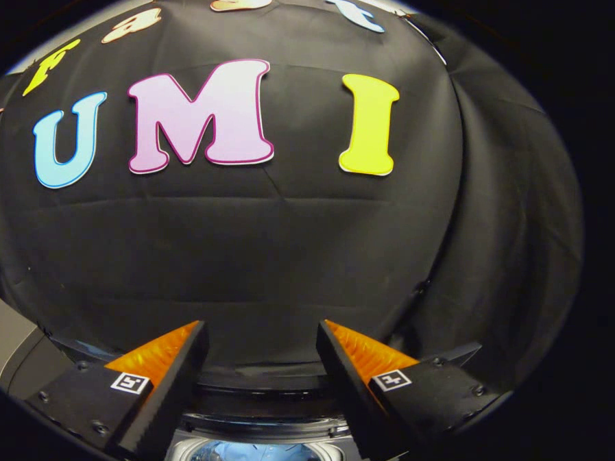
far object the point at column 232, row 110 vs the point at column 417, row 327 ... point at column 417, row 327
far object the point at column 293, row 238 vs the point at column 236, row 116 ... point at column 293, row 238
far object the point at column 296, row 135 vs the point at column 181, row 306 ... point at column 181, row 306
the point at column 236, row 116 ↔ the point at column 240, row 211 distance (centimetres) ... 25.7
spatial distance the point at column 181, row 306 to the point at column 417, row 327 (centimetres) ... 84.0
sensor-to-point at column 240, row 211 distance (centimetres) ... 50.6
